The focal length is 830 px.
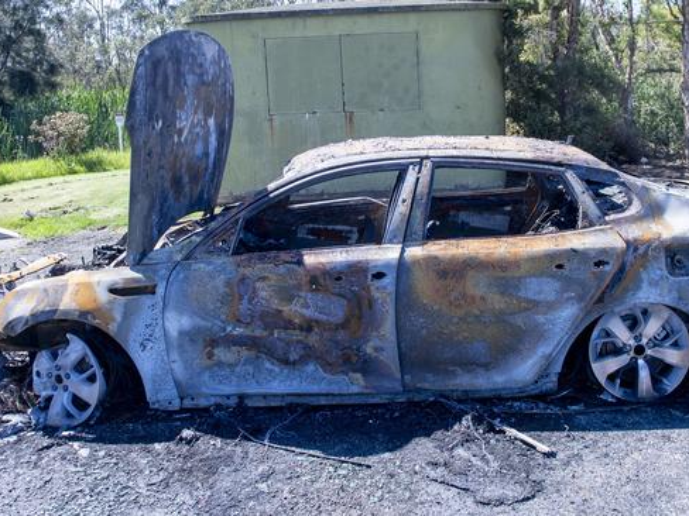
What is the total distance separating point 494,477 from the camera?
398 centimetres

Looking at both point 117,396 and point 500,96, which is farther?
point 500,96

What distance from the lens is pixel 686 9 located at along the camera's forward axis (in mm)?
12389

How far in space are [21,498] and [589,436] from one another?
288 centimetres

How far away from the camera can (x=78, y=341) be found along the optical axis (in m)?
4.80

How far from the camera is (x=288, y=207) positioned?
5.37 meters

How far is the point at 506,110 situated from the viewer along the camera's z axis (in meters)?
13.1

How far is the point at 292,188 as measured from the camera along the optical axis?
15.6 ft

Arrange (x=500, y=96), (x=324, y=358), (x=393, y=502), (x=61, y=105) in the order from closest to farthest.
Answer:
(x=393, y=502), (x=324, y=358), (x=500, y=96), (x=61, y=105)

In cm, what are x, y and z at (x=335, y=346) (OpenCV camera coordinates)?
(-5, 49, 458)

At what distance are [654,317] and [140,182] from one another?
2.98m

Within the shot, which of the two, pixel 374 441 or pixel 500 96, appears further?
pixel 500 96

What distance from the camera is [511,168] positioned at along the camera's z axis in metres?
4.73

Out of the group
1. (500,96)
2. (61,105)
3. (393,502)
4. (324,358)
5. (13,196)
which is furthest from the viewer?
(61,105)

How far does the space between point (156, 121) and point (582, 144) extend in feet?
32.3

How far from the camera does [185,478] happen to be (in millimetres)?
4155

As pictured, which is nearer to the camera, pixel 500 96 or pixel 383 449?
pixel 383 449

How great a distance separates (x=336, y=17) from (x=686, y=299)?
796 cm

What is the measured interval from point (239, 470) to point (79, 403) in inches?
49.0

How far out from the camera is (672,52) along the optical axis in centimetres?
1825

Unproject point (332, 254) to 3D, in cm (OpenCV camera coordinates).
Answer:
(-7, -2, 460)

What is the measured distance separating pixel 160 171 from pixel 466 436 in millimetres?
2268

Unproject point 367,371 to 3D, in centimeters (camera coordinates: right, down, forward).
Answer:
(13, 63, 460)
